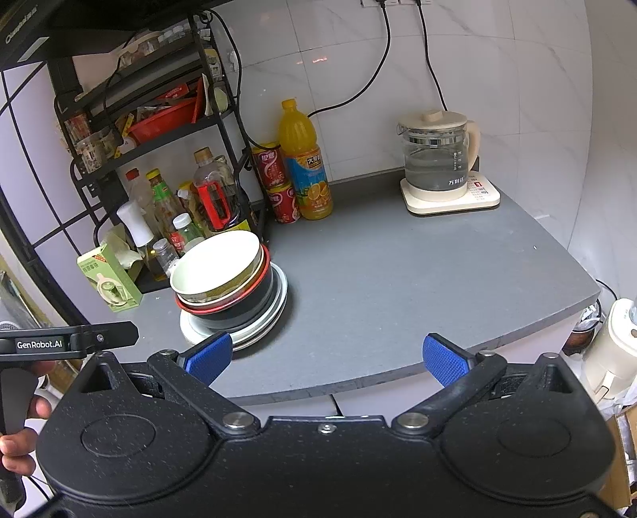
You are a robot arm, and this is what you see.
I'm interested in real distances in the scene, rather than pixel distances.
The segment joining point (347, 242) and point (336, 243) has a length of 0.023 meters.
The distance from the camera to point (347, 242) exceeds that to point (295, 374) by 0.206 meters.
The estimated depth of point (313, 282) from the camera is 0.536 meters.
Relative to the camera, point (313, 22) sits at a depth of 0.496 meters.
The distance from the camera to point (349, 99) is 0.612 meters.
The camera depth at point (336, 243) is 0.606 meters.
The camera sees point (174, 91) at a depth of 0.517 meters.
